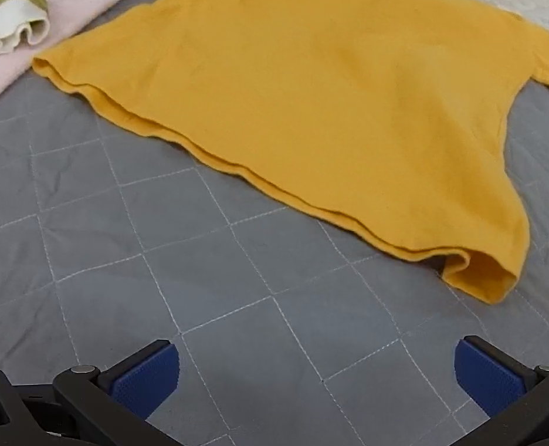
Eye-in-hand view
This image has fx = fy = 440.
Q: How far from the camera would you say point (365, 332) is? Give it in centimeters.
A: Close to 20.1 cm.
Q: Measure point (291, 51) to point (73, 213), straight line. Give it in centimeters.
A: It comes to 21.2 cm.
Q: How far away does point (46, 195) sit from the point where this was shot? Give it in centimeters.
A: Point (46, 195) sits about 21.2 cm away.
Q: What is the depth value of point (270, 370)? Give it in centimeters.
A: Estimated at 18.1 cm.
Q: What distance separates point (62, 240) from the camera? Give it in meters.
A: About 0.198 m.
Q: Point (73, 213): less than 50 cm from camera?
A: Yes
